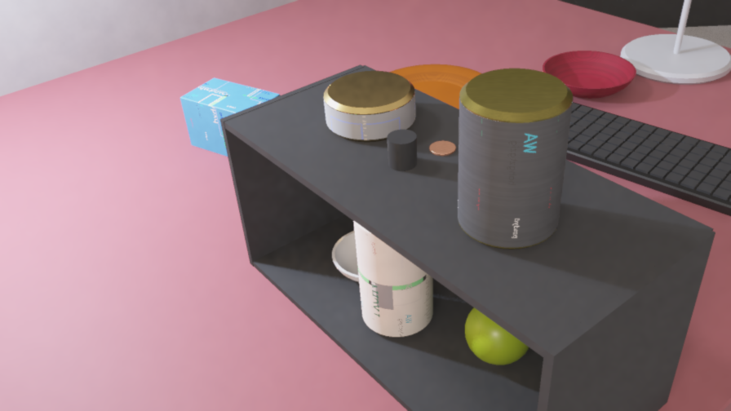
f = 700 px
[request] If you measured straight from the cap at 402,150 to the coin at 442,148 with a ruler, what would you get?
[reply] 0.050 m
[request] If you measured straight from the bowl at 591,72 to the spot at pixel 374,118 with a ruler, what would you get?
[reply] 0.633 m
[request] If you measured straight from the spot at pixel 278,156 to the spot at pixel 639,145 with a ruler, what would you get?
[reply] 0.533 m
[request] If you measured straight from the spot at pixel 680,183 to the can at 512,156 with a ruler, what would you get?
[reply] 0.492 m
